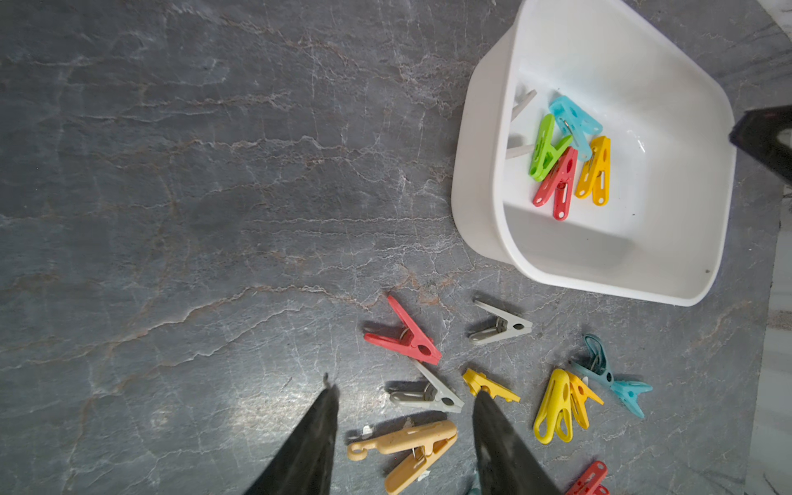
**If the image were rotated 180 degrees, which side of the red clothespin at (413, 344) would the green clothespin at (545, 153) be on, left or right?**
Left

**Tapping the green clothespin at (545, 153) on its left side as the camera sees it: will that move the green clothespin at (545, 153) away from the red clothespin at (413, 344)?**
Yes

